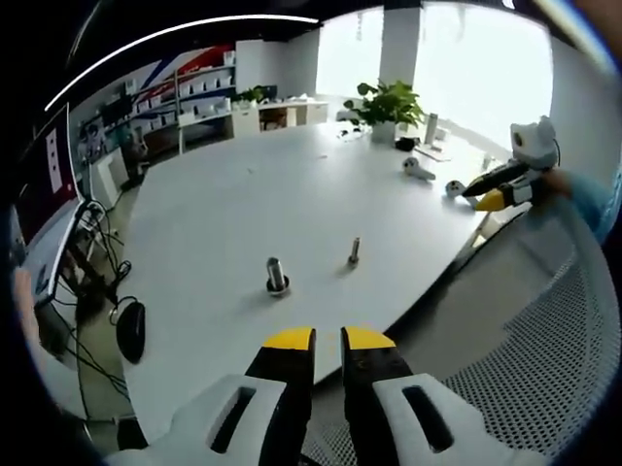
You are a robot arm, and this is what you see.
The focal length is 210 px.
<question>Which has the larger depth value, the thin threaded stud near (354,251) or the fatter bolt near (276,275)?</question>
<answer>The thin threaded stud.</answer>
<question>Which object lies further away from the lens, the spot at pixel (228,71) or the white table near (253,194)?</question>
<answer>Farther: the spot at pixel (228,71)</answer>
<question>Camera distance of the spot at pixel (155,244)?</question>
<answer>The spot at pixel (155,244) sits about 366 mm away.</answer>
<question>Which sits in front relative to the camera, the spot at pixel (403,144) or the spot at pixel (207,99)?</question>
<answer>Going with the spot at pixel (403,144).</answer>
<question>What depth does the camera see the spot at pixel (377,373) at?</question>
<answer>I'd say 68 mm.</answer>
